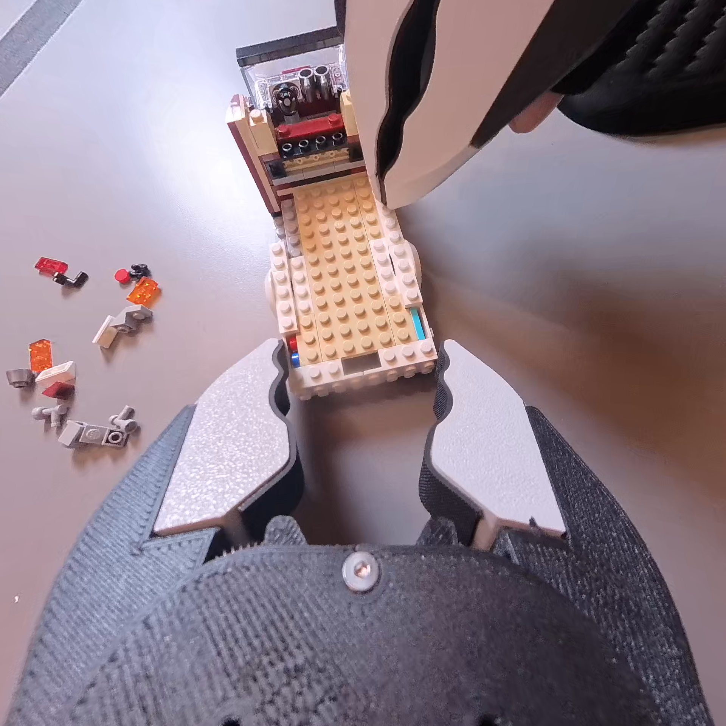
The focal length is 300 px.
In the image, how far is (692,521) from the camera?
119mm

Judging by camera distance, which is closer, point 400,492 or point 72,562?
point 72,562

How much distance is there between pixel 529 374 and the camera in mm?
142

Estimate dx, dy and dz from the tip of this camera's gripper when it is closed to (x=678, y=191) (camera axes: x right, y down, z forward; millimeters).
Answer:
(172, -85, 22)

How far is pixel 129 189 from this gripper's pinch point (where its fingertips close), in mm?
191

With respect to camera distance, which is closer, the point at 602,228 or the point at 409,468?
the point at 409,468

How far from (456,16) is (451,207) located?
10.1 cm

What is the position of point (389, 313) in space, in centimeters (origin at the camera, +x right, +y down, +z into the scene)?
(1.2, -2.2, 13.6)

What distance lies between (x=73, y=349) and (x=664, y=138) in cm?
35.5

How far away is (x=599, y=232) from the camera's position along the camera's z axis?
162 mm

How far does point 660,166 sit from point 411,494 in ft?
0.744

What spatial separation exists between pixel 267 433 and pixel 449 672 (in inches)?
2.31

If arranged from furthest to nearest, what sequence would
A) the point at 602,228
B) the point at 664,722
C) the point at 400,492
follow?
the point at 602,228 → the point at 400,492 → the point at 664,722

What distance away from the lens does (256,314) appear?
0.535ft

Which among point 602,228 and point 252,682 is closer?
point 252,682

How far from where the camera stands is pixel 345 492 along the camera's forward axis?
13.3 cm

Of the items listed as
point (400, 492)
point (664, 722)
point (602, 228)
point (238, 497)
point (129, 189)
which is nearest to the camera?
point (664, 722)

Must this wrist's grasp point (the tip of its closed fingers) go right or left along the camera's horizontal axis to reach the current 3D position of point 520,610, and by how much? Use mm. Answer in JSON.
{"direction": "right", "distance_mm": 24}

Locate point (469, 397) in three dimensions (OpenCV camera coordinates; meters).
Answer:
(0.033, 0.011, 0.094)

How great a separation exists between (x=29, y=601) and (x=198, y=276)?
16.3 cm

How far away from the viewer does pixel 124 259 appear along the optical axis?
7.12 inches

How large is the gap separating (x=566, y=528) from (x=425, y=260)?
0.138 metres

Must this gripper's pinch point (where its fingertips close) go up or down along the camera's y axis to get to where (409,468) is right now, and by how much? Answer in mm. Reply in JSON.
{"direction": "down", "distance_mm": 55}

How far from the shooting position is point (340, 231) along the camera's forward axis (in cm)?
15.2

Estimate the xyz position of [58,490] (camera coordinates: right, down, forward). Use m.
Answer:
(-0.141, 0.059, 0.141)

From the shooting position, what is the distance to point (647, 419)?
0.434 feet

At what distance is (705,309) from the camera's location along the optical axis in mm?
145
